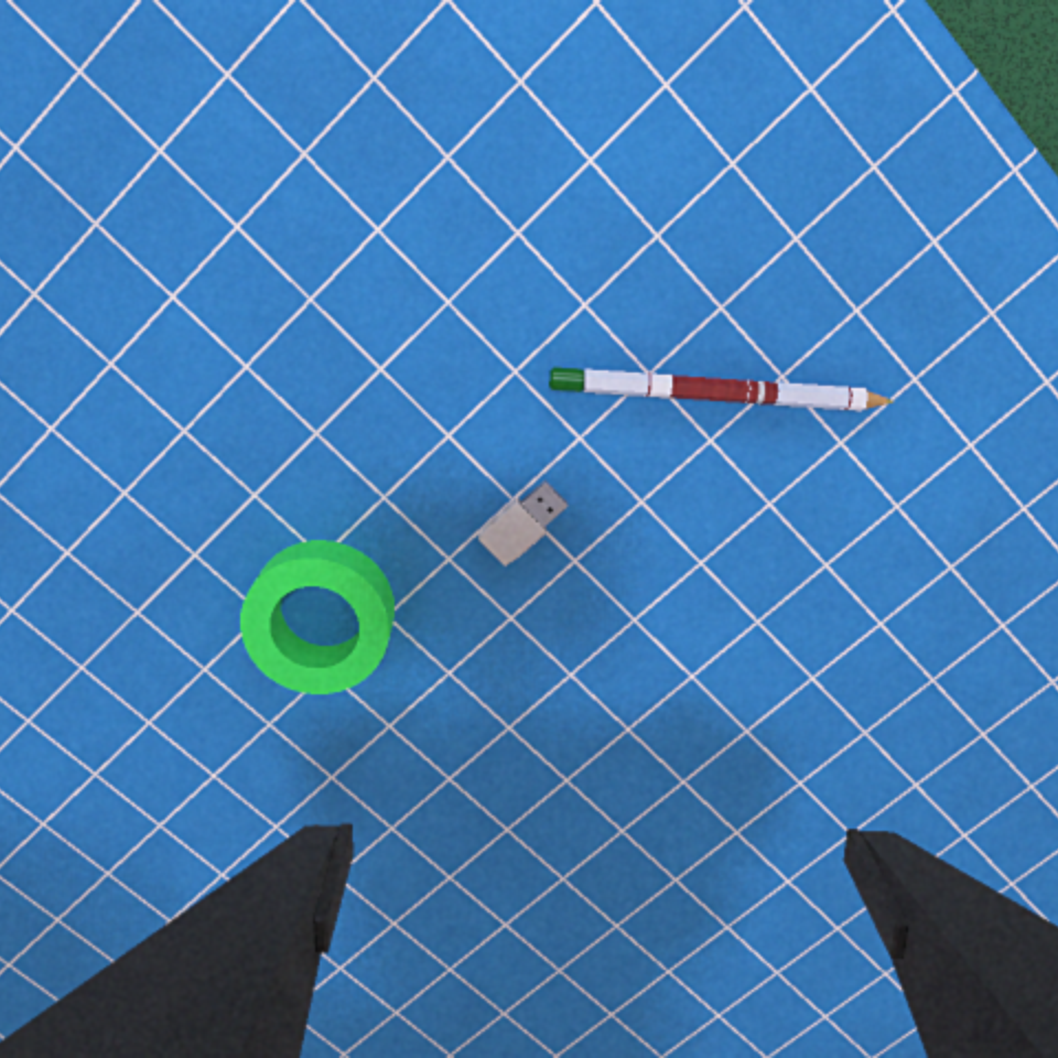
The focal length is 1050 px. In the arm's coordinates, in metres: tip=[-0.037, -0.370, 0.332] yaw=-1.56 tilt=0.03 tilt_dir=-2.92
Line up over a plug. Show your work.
Plug: pixel (521, 523)
Spot straight below the gripper: (547, 425)
Error right in the picture ≈ -0.009 m
Error up in the picture ≈ -0.035 m
Picture right, in the arm's axes = (cos(yaw), sin(yaw)) = (cos(-1.56), sin(-1.56)) = (0.011, -1.000)
Picture up, in the arm's axes = (-sin(yaw), cos(yaw)) = (1.000, 0.011)
Move = error right × picture right + error up × picture up = -0.009 × (0.011, -1.000) + (-0.035) × (1.000, 0.011) = (-0.035, 0.009) m
New position = tip + move = (-0.037, -0.370) + (-0.035, 0.009) = (-0.072, -0.361) m
Distance to move = √((-0.035)² + 0.009²) = 0.036 m
Already lined up (within 0.02 m)? 0.036 ≥ 0.02, so no
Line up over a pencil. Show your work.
Pencil: pixel (713, 389)
Spot straight below the gripper: (547, 425)
Error right in the picture ≈ 0.056 m
Error up in the picture ≈ 0.014 m
Picture right, in the arm's axes = (cos(yaw), sin(yaw)) = (cos(-1.56), sin(-1.56)) = (0.011, -1.000)
Picture up, in the arm's axes = (-sin(yaw), cos(yaw)) = (1.000, 0.011)
Move = error right × picture right + error up × picture up = 0.056 × (0.011, -1.000) + 0.014 × (1.000, 0.011) = (0.015, -0.056) m
New position = tip + move = (-0.037, -0.370) + (0.015, -0.056) = (-0.022, -0.426) m
Distance to move = √(0.015² + (-0.056)²) = 0.058 m
Already lined up (within 0.02 m)? 0.058 ≥ 0.02, so no
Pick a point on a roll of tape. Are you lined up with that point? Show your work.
Roll of tape: pixel (298, 653)
Spot straight below the gripper: (547, 425)
Error right in the picture ≈ -0.090 m
Error up in the picture ≈ -0.084 m
Picture right, in the arm's axes = (cos(yaw), sin(yaw)) = (cos(-1.56), sin(-1.56)) = (0.011, -1.000)
Picture up, in the arm's axes = (-sin(yaw), cos(yaw)) = (1.000, 0.011)
Move = error right × picture right + error up × picture up = -0.090 × (0.011, -1.000) + (-0.084) × (1.000, 0.011) = (-0.085, 0.089) m
New position = tip + move = (-0.037, -0.370) + (-0.085, 0.089) = (-0.122, -0.281) m
Distance to move = √((-0.085)² + 0.089²) = 0.123 m
Lined up (within 0.02 m)? 0.123 ≥ 0.02, so no
